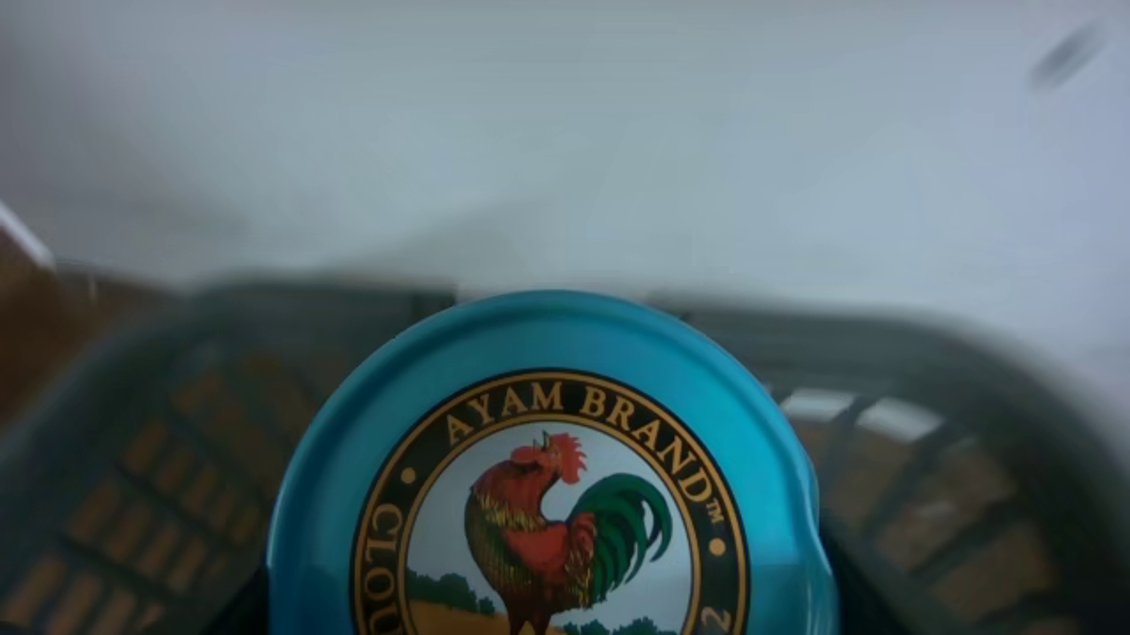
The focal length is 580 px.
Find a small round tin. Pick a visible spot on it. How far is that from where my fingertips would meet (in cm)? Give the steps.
Where the fingertips would meet: at (558, 525), depth ≈ 9.5 cm
Small round tin: at (551, 484), depth ≈ 7.3 cm
Ahead = object depth - fingertip depth = 7.3 - 9.5 = -2.2 cm
Right of the fingertips ≈ -0.1 cm
Down from the fingertips ≈ -1.3 cm
Distance = √(ahead² + right² + down²) = √((-2.2)² + (-0.1)² + (-1.3)²) = 2.6 cm
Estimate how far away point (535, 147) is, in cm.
42.8
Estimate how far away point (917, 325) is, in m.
0.230
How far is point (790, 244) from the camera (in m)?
0.420
